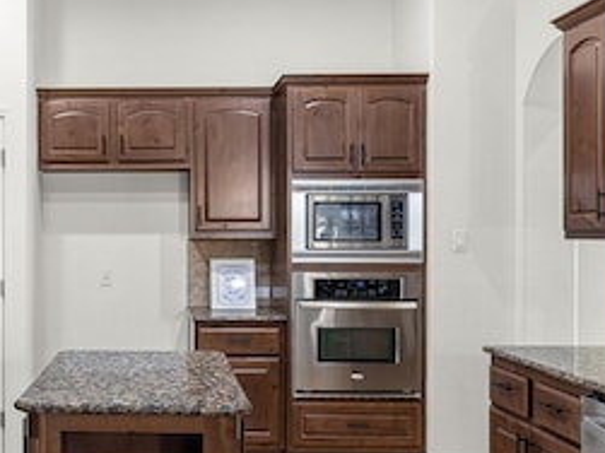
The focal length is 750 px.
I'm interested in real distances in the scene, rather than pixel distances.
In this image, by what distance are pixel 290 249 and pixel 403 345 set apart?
0.88 metres

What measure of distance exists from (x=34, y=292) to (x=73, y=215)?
0.63 metres

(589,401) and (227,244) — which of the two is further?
(227,244)

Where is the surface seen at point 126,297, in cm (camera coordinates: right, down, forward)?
(-122, 49, 502)

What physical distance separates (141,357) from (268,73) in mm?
3014

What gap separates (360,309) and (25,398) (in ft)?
9.36

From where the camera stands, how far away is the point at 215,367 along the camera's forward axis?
2.63 meters

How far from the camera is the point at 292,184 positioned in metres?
4.64

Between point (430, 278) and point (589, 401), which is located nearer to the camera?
point (589, 401)

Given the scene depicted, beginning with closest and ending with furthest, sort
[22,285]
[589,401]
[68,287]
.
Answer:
1. [589,401]
2. [22,285]
3. [68,287]

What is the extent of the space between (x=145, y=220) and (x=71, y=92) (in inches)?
39.2

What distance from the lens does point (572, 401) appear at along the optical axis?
2959 mm

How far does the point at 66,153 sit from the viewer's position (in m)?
4.72

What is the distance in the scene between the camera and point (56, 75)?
16.4 feet

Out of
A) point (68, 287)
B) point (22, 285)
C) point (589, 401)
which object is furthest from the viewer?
point (68, 287)

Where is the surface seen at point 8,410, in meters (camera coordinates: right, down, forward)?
(-1.69, 1.07, 4.05)

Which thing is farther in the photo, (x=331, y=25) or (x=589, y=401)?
(x=331, y=25)

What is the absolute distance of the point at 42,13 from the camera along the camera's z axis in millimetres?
4929

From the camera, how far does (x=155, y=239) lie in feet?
16.6

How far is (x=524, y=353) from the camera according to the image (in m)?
3.43

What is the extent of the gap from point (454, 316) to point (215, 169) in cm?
170

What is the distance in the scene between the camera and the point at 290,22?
5340 mm

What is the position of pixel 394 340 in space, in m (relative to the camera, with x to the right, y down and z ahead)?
(0.50, 0.69, 4.69)
